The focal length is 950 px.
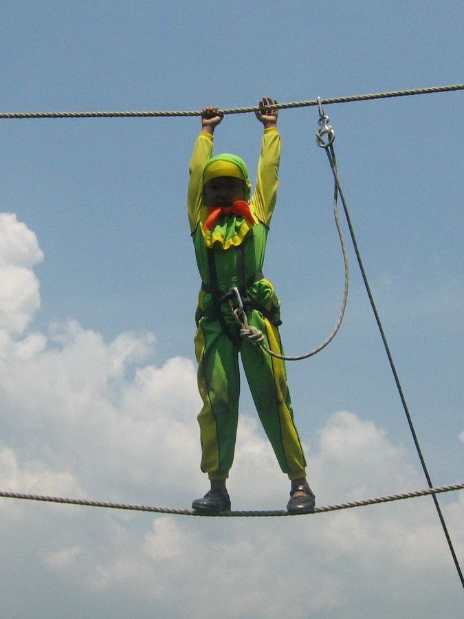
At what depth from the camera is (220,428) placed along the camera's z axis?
5557 mm

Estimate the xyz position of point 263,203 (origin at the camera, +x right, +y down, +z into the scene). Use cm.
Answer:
(20, -65, 590)

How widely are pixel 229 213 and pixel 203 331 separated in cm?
73

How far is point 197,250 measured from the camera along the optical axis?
5.76 meters

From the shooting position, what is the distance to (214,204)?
19.1 feet

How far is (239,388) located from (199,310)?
54cm

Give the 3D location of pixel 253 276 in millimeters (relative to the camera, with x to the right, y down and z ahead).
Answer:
(132, -200, 5702)

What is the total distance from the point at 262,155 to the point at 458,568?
2847 mm

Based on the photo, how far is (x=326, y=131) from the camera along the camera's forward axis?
19.6ft

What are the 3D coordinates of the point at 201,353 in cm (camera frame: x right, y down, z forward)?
(-18, 26, 571)

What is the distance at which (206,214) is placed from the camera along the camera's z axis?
5809 millimetres

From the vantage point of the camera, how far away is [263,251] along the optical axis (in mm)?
5796

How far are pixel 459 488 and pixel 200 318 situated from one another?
1.80 m

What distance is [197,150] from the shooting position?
5.91 meters

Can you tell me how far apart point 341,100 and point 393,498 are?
250cm

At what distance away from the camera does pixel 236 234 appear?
566cm

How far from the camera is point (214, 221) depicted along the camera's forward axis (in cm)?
572

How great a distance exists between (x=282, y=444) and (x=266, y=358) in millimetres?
519
